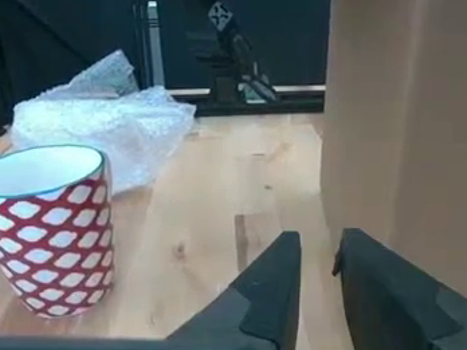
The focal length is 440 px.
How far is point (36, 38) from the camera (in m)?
0.720
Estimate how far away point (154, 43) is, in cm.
74.2
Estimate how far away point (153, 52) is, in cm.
74.8
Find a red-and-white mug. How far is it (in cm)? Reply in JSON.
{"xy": [47, 229], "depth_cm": 27.5}
